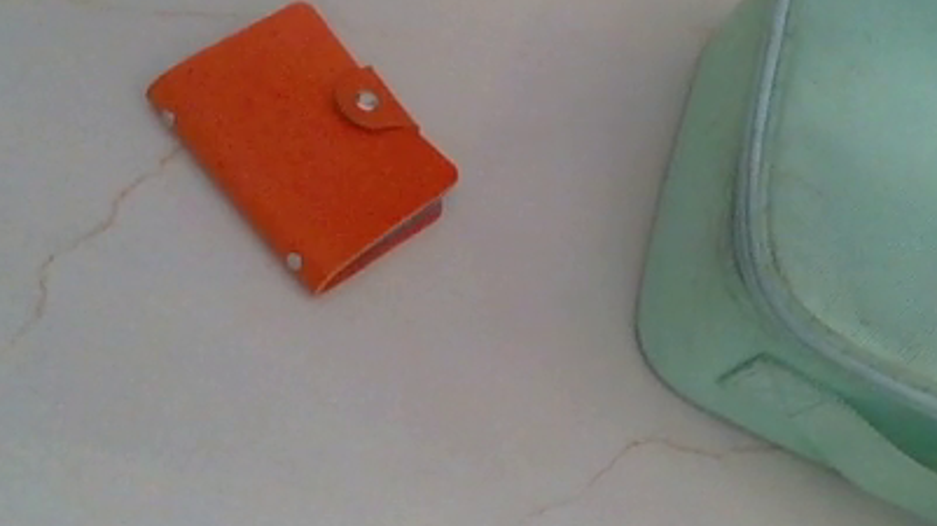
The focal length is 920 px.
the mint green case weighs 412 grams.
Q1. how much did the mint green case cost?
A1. i can't tell its price from a photo.

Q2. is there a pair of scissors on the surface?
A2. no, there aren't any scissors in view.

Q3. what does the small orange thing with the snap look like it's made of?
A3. it looks like leather or imitation leather.

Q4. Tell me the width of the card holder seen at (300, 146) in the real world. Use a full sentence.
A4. The real-world width of the card holder seen at (300, 146) is close to 4.1 inches.

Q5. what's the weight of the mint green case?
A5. 412 grams

